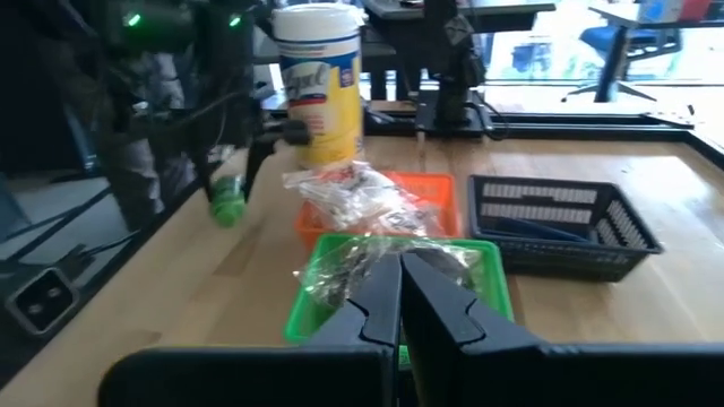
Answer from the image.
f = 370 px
Measured across, the small green bottle at (227, 202) comes to 3.7 cm.
Taking depth into account, the small green bottle at (227, 202) and the black basket at (574, 231) are 38.8 cm apart.
Comparing how far the small green bottle at (227, 202) and the green basket at (310, 314) are from the camera, the farther is the small green bottle.
